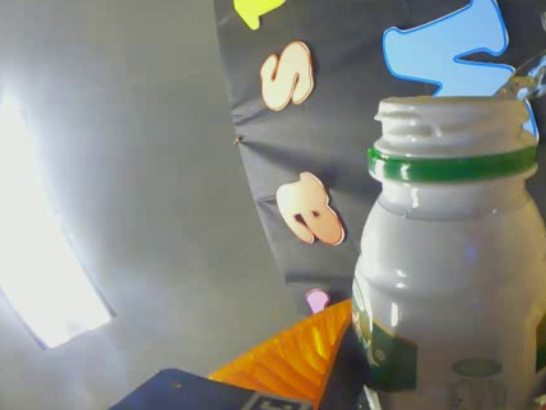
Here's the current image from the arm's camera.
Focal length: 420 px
The spot at pixel (142, 243) or the uncapped bottle at (457, 293): which one is nearer the camera?
Answer: the uncapped bottle at (457, 293)
How much depth separates the spot at pixel (337, 198) from the spot at pixel (195, 288)?
Answer: about 0.504 m
How far is the spot at pixel (463, 64) from me, looking through this camera?
Answer: about 0.674 m
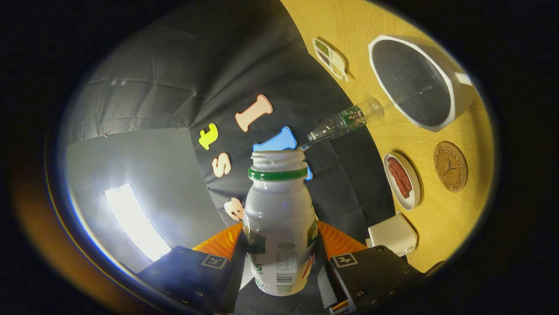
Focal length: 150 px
The spot at pixel (183, 159) or the white bottle at (279, 224): which one is nearer the camera?
Answer: the white bottle at (279, 224)
How far is the small divided dish at (330, 59) from me, looking through this camera?
Answer: about 0.328 m
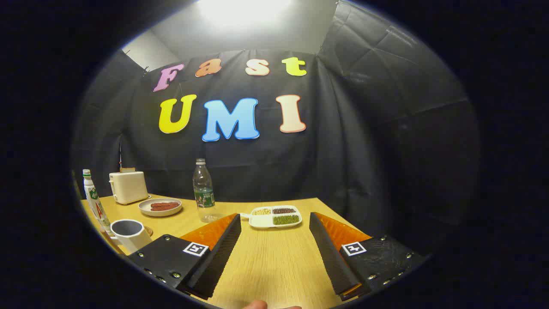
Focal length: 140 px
The wooden table at (274, 262) or the spot at pixel (170, 116): which one is nearer the camera?
Answer: the wooden table at (274, 262)
How far is the spot at pixel (171, 194) from me, looking through this camera?
Answer: about 0.632 m
